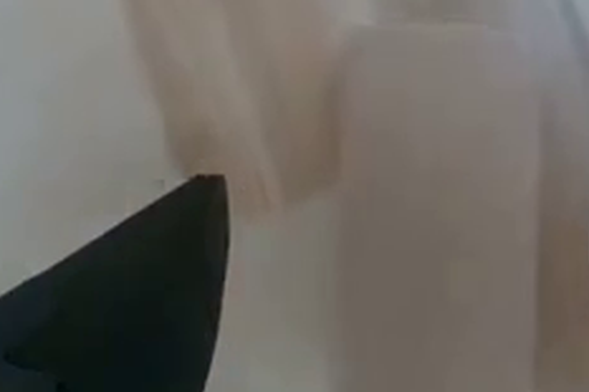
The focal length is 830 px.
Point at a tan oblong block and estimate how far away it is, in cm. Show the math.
Pixel: (433, 228)
Endpoints: (336, 227), (539, 231)
Size in the image = sqrt((539 - 336)^2 + (231 - 227)^2) = 203 px
True size: about 3.5 cm
Distance = focal length * true size / size in the image = 830 * 3.5 / 203 = 14.3 cm
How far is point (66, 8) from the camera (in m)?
0.158
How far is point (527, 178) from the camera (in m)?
0.143
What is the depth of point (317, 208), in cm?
15.1
